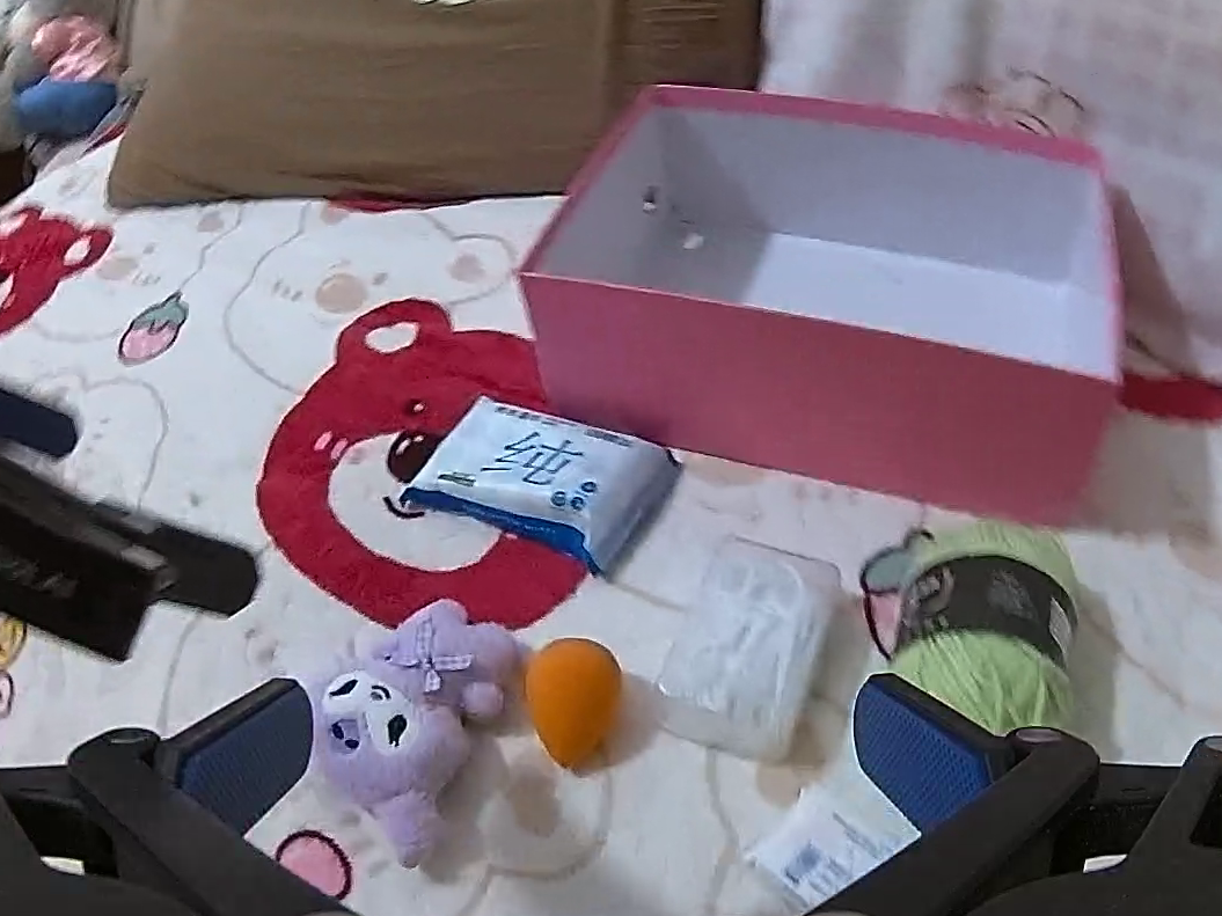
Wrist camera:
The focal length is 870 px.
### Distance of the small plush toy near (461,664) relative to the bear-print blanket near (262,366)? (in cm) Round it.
31

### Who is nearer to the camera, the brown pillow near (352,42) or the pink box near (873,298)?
pink box

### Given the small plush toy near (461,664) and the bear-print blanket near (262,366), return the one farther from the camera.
bear-print blanket

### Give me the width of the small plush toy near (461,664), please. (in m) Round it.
0.06

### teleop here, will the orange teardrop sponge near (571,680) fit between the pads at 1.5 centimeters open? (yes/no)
No.

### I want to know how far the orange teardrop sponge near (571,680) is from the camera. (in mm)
341

